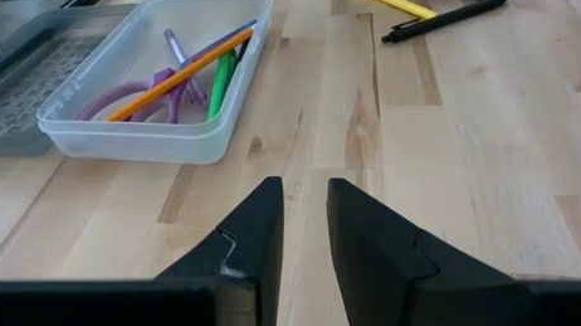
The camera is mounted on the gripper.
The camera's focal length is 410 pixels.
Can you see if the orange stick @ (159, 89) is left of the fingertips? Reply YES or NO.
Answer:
YES
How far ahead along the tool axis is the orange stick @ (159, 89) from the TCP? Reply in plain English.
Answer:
Roughly 19.3 cm ahead of the tips.
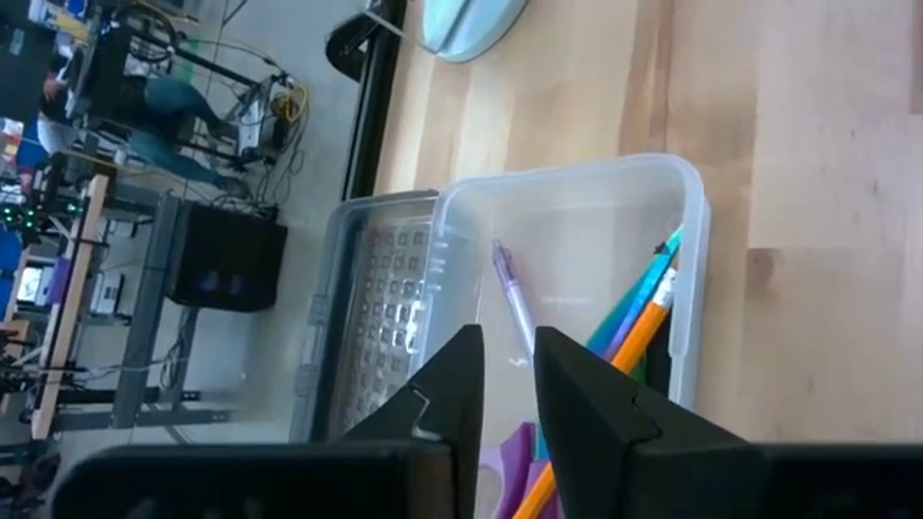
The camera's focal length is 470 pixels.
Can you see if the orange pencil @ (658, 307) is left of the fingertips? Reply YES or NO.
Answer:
NO
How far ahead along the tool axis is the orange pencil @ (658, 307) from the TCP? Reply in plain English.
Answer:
Roughly 6.2 cm ahead of the tips.
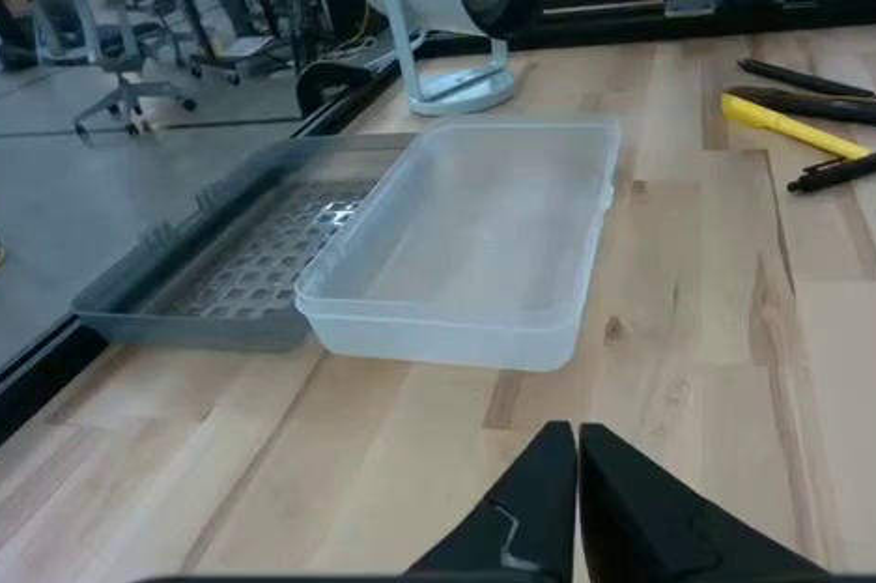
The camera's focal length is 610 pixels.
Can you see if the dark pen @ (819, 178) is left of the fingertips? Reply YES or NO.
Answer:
NO
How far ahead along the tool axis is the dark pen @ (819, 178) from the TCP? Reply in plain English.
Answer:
Roughly 20.2 cm ahead of the tips.
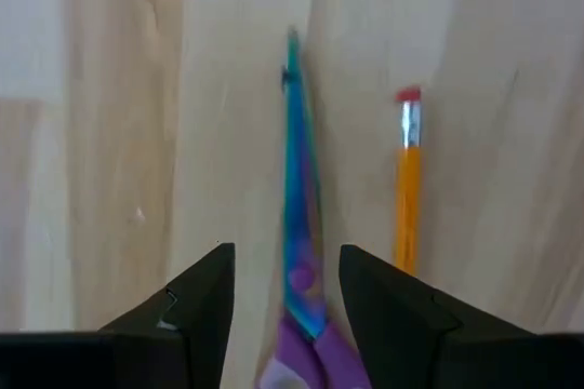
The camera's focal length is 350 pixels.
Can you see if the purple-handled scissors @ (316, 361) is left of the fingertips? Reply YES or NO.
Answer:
NO
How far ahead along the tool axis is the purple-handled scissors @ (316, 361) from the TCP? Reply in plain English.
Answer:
Roughly 2.3 cm ahead of the tips.
